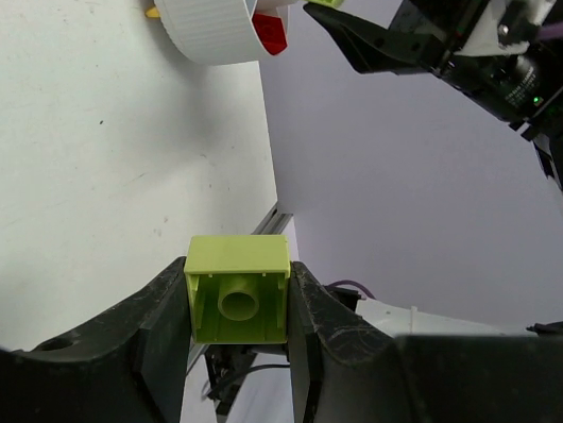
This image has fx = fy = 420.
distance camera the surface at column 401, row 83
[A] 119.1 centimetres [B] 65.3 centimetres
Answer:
B
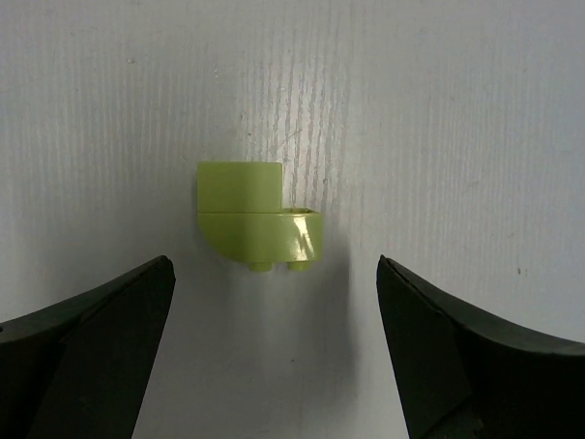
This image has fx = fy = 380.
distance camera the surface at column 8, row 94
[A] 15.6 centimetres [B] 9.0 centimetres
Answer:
A
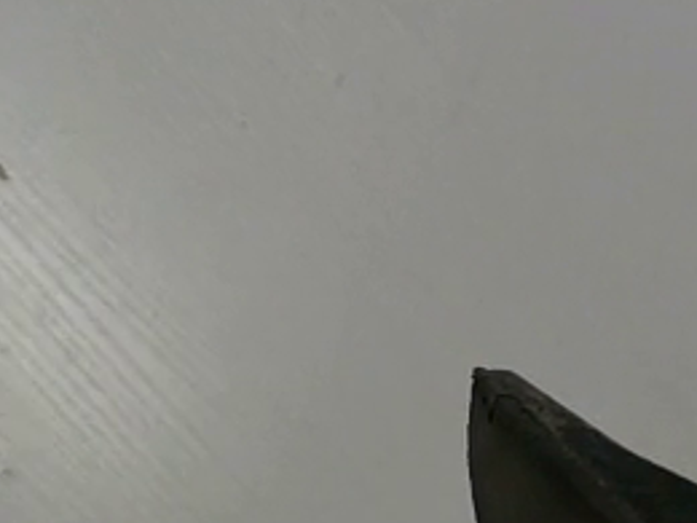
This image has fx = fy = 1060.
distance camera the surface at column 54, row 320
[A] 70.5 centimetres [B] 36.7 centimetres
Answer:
B
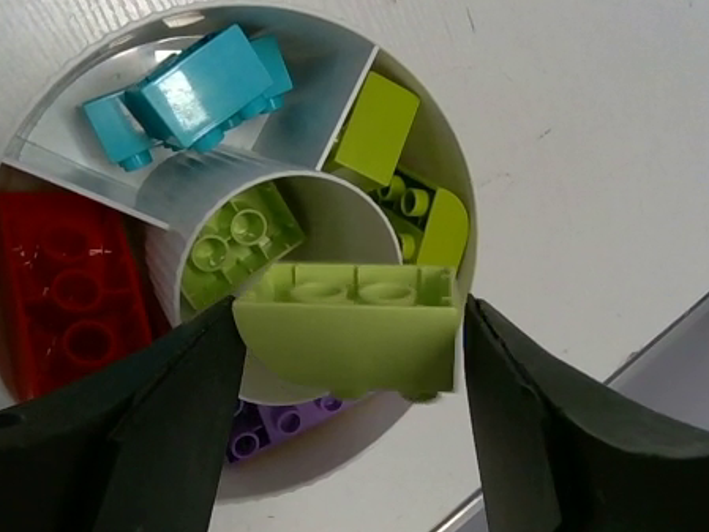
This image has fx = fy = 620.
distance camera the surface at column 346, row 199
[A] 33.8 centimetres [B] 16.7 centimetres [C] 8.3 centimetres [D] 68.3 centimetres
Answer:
B
